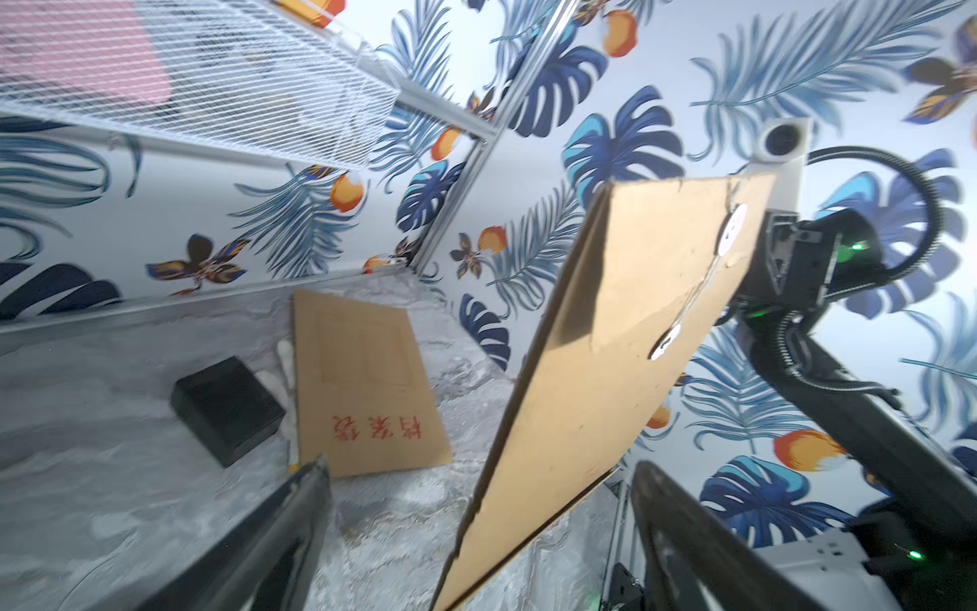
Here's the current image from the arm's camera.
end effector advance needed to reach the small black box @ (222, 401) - 23.7 cm.
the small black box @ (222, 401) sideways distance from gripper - 30.1 cm left.
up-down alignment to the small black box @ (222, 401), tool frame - 20.2 cm down.
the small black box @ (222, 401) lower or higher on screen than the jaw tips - Higher.
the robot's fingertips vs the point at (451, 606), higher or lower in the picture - Higher.
